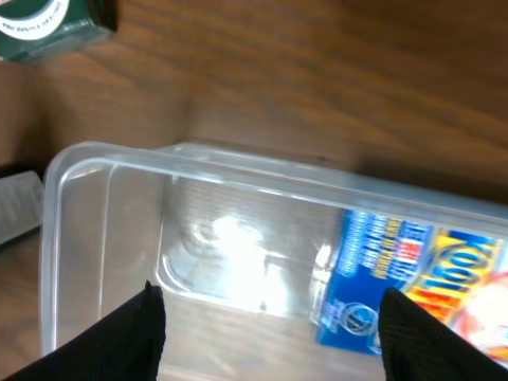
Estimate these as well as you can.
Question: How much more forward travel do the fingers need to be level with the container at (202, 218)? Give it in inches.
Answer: 5.2 inches.

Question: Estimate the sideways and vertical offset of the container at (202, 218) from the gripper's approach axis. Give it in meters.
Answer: Left 0.047 meters, down 0.044 meters.

